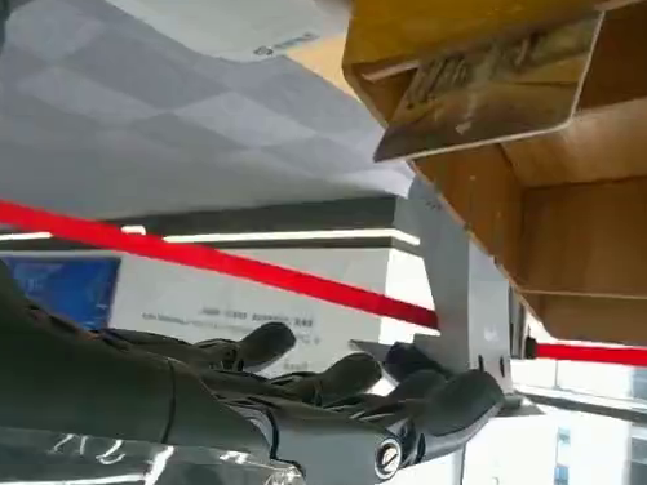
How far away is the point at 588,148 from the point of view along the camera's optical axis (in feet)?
0.746

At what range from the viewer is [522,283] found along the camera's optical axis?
0.829 ft

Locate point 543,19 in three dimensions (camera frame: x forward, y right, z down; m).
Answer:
(0.137, 0.055, -0.056)

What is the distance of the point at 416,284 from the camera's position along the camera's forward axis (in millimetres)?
3012

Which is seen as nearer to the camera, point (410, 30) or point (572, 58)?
point (572, 58)

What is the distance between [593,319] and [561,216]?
0.050m

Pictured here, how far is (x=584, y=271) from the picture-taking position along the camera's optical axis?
0.235 metres

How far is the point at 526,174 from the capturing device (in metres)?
0.257

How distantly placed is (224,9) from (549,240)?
0.173 m

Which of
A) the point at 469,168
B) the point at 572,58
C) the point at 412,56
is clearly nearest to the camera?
the point at 572,58

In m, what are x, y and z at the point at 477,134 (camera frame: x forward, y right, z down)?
(0.128, 0.036, -0.025)

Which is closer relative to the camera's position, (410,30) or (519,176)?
(410,30)

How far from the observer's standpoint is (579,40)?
127 millimetres

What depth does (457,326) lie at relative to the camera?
122.3 centimetres

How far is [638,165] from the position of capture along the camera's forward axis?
0.224 m

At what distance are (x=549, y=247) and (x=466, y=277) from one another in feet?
3.318

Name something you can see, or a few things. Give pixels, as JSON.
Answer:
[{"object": "card", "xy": [491, 88]}]

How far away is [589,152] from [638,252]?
0.046 metres
